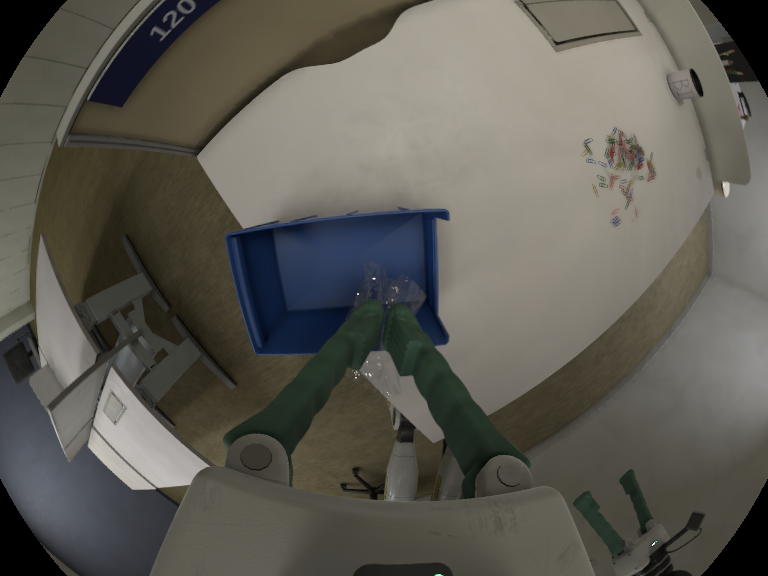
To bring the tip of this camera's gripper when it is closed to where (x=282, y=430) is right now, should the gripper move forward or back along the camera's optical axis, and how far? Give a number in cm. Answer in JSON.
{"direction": "back", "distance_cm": 10.5}

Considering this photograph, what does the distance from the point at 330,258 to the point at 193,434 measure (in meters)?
2.430

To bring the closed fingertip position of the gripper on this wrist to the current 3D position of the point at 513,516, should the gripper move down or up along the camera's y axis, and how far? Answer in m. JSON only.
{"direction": "down", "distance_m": 0.031}

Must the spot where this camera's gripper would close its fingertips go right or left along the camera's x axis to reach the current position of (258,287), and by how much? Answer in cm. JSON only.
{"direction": "left", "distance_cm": 16.2}

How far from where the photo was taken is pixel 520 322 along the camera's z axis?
419 mm

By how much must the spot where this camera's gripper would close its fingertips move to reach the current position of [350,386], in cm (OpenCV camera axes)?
(-18.6, 52.6, 118.7)

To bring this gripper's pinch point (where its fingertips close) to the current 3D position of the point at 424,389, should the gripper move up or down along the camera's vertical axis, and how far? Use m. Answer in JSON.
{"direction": "down", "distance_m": 0.028}

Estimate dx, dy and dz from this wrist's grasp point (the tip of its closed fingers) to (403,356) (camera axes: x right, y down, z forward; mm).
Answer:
(11, 14, -37)

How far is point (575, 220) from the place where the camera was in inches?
14.08

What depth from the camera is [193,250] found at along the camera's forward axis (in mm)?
1085

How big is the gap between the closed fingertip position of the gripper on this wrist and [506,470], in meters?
0.126

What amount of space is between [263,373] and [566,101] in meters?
1.676

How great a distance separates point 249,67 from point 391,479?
1.054 meters

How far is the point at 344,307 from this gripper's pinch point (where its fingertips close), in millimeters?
228

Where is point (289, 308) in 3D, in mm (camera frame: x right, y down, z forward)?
(-152, 33, 396)

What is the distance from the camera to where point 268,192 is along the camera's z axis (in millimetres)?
339

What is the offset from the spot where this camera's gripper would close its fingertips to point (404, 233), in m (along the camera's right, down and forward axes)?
(0.030, -0.101, 0.186)

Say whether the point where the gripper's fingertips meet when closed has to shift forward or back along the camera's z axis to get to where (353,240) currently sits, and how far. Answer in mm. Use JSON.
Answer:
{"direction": "forward", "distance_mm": 188}

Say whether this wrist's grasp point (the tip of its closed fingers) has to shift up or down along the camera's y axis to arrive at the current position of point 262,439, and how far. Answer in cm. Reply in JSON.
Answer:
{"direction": "down", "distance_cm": 2.1}

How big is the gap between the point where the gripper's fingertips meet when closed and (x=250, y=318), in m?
0.188
